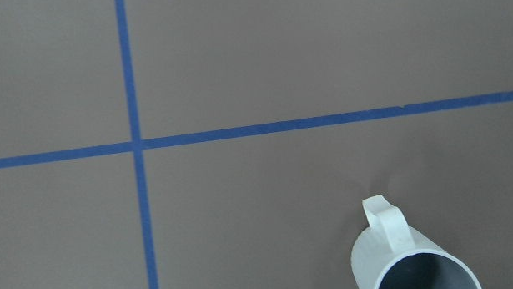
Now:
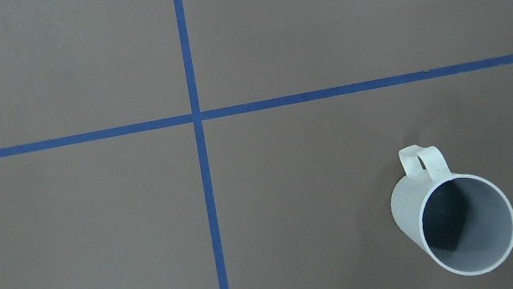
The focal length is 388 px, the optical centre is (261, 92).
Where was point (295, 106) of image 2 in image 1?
[249, 139]
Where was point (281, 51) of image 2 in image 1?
[237, 74]
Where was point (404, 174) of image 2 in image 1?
[368, 226]
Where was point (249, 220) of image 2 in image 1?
[190, 266]
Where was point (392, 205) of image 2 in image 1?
[352, 259]
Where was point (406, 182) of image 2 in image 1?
[368, 238]
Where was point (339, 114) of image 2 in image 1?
[299, 151]
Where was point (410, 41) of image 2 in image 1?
[386, 70]
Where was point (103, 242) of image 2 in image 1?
[26, 282]
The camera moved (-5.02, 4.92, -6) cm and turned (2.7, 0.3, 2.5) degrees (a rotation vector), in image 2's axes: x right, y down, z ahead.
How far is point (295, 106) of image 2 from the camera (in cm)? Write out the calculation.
Same point in image 1: (249, 139)
Lens distortion: small
Without the rotation = (249, 139) rotated by (-2.7, -0.3, -2.5) degrees = (249, 158)
Shift in y = 158 − 106 = 52 px
Pixels from centre = 158 − 92 = 66 px
Depth = (focal length × move down − pixels from centre × move ahead) / shift = (388 × 4.92 − 66 × (-6)) / 52 = (1908.96 − (-396)) / 52 = 2304.96 / 52 = 44.3 cm
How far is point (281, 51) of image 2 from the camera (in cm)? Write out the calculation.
Same point in image 1: (237, 74)
Lens distortion: small
Without the rotation = (237, 74) rotated by (-2.7, -0.3, -2.5) degrees = (235, 93)
Shift in x = 235 − 281 = -46 px
Pixels from centre = 235 − 261 = -26 px
Depth = (focal length × move right − pixels from centre × move ahead) / shift = (388 × (-5.02) − (-26) × (-6)) / (-46) = (-1947.76 − 156) / (-46) = -2103.76 / (-46) = 45.7 cm
